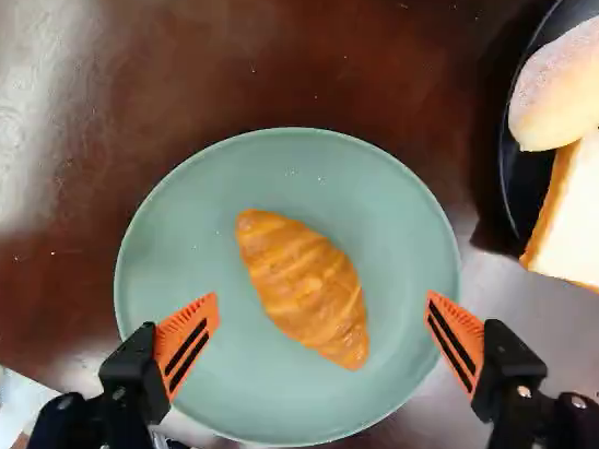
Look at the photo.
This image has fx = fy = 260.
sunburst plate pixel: no sunburst plate in view
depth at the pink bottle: pink bottle not visible
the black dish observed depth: 19.3 cm
